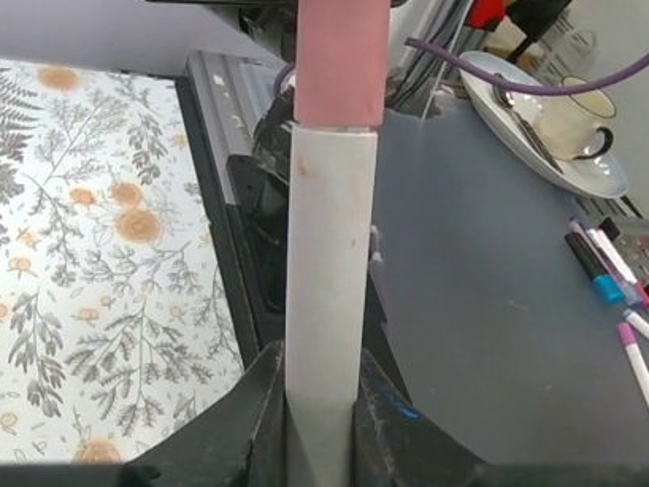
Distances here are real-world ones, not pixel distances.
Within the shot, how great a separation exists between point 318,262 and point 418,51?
29.65 inches

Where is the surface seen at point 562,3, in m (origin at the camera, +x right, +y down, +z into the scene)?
(0.703, -0.705, 1.868)

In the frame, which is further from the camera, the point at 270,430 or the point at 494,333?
the point at 494,333

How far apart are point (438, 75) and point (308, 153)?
778 millimetres

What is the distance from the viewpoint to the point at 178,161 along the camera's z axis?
631 mm

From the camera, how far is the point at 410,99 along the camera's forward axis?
33.67 inches

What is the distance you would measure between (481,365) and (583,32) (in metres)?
2.52

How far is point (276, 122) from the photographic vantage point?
0.51m

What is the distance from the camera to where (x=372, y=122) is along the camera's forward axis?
96 millimetres

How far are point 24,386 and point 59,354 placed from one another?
1.32 inches

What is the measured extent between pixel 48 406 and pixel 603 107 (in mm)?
786

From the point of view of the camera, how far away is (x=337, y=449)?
0.11 metres

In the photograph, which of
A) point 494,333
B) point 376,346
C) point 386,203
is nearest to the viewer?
point 376,346

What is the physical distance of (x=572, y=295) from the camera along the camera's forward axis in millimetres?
712

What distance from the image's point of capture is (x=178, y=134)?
65.9 cm

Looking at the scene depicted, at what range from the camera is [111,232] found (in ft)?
1.76

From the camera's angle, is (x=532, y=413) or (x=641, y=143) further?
(x=641, y=143)

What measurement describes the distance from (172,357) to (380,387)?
39.1 cm

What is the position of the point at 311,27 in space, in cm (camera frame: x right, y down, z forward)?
(-0.2, -3.1, 9.1)

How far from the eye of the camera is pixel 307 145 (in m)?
0.10

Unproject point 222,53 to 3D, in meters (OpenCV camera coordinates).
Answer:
(-0.126, -0.236, 0.786)

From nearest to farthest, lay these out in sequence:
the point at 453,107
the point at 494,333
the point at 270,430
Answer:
1. the point at 270,430
2. the point at 494,333
3. the point at 453,107
